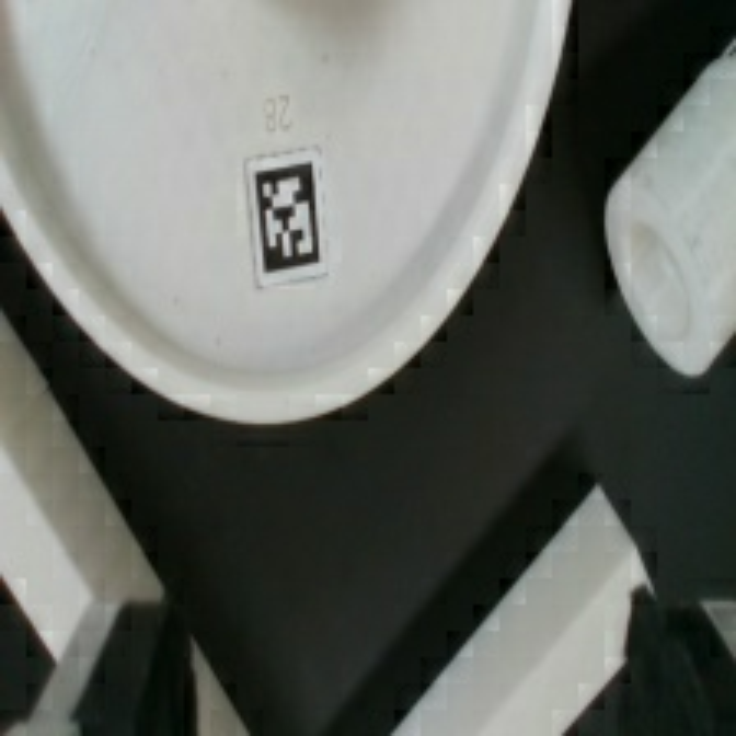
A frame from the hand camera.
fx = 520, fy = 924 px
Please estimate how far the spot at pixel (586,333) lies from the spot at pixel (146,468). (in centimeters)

16.9 cm.

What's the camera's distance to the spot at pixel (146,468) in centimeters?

19.7 cm.

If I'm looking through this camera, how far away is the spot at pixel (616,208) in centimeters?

17.3 cm.

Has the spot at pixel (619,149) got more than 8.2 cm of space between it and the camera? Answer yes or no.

Yes.

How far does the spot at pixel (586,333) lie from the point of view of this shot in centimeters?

19.6 cm.

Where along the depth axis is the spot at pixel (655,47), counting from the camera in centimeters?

18.1 cm.

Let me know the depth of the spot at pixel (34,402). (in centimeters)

18.1 cm.

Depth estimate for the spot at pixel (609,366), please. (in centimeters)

19.9 cm.

